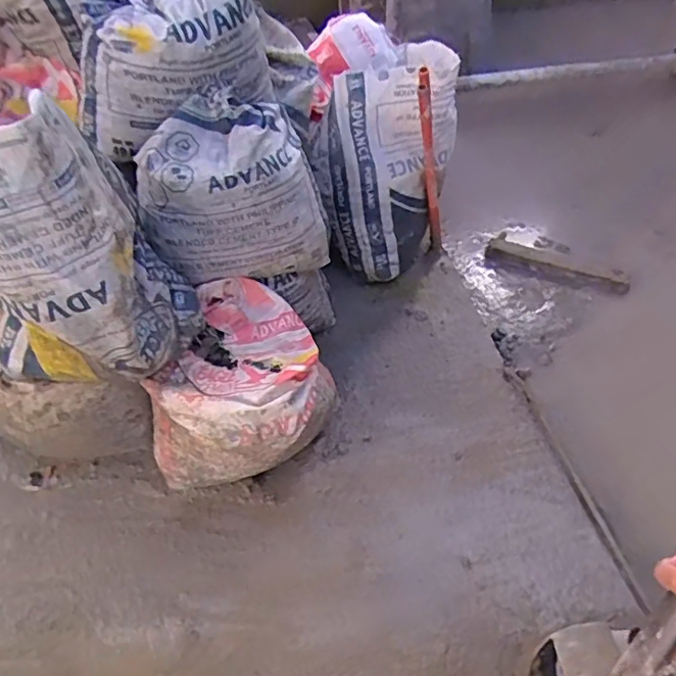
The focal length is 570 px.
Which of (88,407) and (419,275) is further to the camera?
(419,275)

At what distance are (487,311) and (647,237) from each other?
0.564 metres

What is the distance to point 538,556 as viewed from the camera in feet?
3.287

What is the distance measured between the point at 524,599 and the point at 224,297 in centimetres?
73.5

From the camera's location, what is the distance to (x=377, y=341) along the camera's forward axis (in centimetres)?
130.3

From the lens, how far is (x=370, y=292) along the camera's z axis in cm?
137.0

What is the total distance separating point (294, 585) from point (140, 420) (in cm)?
40.4

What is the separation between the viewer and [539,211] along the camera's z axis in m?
1.614

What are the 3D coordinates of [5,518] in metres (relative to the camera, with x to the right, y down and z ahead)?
(-0.604, 0.327, 1.040)

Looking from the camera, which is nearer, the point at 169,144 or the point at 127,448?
the point at 169,144

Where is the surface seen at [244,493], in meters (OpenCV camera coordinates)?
(-0.174, 0.290, 1.065)

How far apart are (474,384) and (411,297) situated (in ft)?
0.900

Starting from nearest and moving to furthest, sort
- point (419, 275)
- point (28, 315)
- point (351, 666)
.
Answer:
point (28, 315), point (351, 666), point (419, 275)

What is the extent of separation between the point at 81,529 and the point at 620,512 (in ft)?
3.272

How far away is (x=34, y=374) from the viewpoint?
0.950 m

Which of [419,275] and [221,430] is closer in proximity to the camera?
[221,430]

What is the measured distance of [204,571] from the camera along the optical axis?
982 mm

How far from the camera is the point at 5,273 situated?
738mm

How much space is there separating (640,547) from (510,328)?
542 mm

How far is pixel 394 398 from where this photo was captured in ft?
3.928

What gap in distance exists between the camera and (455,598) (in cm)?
95.3

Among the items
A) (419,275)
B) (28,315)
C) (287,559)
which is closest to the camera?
(28,315)

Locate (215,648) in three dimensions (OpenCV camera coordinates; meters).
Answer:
(-0.193, 0.491, 0.903)
